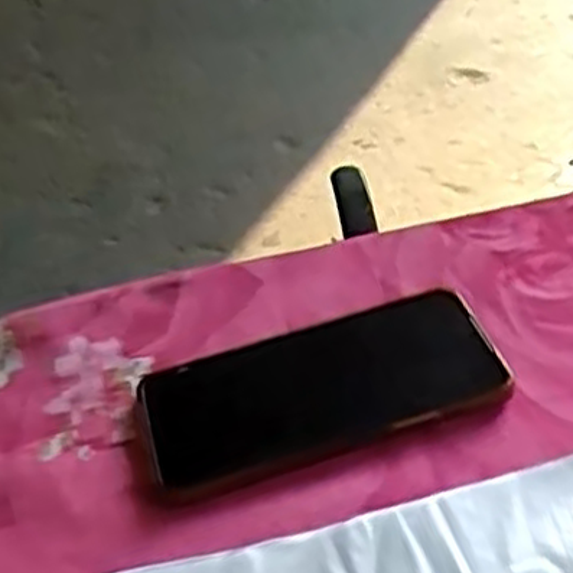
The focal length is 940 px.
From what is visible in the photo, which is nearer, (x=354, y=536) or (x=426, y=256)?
(x=354, y=536)

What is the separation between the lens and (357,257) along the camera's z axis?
51.0 centimetres

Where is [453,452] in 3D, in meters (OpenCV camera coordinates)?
(0.072, 0.071, 0.405)

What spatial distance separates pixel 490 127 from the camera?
154.4 centimetres

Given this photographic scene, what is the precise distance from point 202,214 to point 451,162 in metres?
0.416

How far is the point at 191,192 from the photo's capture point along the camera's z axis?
1.497 meters

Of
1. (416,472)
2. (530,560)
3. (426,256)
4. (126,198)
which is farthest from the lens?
(126,198)

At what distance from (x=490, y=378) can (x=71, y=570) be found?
19.3cm

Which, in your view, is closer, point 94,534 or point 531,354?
point 94,534

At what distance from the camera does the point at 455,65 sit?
168.5 centimetres

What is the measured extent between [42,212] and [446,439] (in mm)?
1213

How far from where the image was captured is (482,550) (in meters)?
0.359

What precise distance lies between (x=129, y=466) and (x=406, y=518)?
0.124 meters

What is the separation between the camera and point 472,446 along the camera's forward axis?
1.329 feet

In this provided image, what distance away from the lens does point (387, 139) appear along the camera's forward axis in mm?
1558

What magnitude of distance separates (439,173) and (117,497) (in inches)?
47.86

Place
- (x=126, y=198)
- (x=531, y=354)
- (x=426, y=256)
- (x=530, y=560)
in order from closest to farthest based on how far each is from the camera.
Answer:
1. (x=530, y=560)
2. (x=531, y=354)
3. (x=426, y=256)
4. (x=126, y=198)

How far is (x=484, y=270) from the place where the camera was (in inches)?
19.30

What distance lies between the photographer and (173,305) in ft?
1.632

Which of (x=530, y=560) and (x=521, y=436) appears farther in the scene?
(x=521, y=436)

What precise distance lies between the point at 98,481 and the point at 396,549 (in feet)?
0.438

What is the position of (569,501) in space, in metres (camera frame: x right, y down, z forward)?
(0.111, 0.085, 0.371)

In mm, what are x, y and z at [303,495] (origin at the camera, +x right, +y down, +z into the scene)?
(7, 87, 398)
